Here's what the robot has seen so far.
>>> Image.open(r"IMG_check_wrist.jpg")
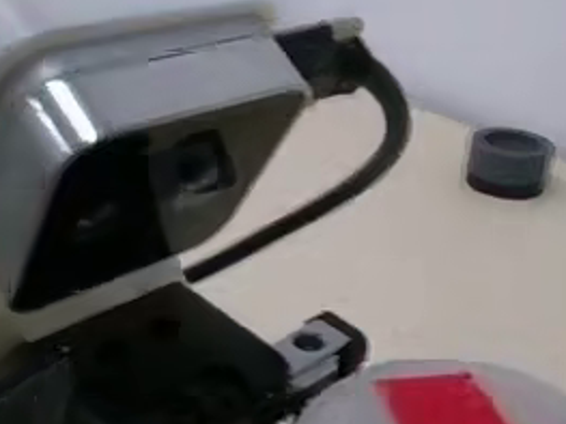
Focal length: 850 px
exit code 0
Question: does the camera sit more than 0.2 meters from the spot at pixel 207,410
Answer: nope

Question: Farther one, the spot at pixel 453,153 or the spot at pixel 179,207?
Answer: the spot at pixel 453,153

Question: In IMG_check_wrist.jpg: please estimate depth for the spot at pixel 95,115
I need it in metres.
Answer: roughly 0.106 meters

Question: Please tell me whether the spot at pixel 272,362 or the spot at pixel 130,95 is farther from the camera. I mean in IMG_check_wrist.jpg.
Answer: the spot at pixel 272,362

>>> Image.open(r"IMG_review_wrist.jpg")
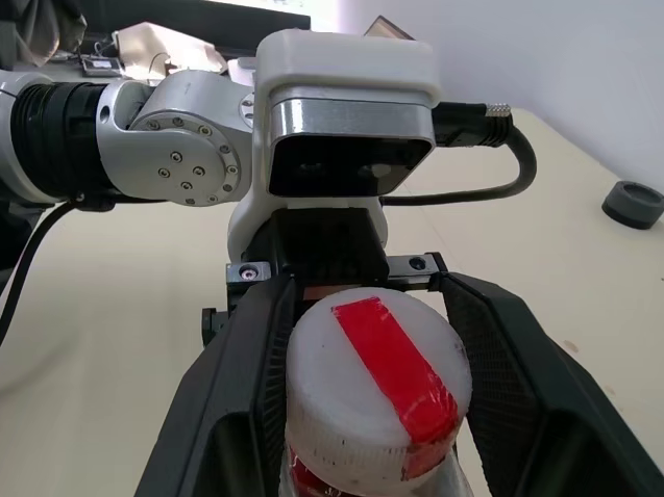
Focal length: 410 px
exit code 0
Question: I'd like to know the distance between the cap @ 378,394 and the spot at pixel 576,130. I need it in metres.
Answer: roughly 0.818 meters

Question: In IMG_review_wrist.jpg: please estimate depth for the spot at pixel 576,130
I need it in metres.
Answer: roughly 0.730 meters

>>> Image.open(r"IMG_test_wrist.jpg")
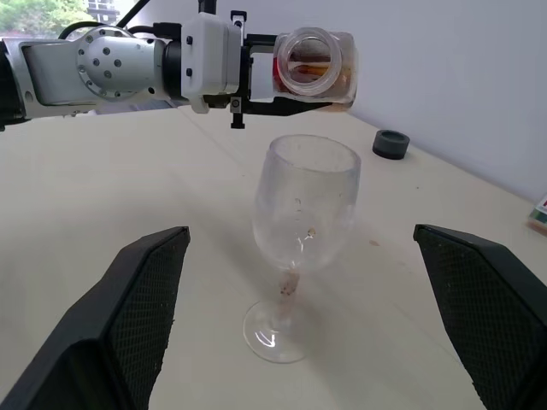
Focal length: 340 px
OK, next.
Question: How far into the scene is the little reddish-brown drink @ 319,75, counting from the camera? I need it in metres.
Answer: roughly 0.228 meters

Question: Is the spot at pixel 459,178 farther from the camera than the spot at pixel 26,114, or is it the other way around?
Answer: the spot at pixel 459,178

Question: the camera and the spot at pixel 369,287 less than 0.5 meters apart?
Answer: yep

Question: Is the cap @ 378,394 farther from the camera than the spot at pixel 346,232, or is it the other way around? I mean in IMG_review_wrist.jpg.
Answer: the spot at pixel 346,232

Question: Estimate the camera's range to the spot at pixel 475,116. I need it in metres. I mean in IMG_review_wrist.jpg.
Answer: roughly 0.126 meters

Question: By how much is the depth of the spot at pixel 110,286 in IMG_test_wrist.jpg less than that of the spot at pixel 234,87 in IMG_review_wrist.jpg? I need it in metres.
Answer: 0.147 meters

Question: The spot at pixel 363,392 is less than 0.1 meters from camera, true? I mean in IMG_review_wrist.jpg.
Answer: yep

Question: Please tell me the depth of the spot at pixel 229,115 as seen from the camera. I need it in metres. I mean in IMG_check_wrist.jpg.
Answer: roughly 0.120 meters

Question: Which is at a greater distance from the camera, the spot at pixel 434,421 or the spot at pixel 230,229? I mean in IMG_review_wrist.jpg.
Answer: the spot at pixel 230,229

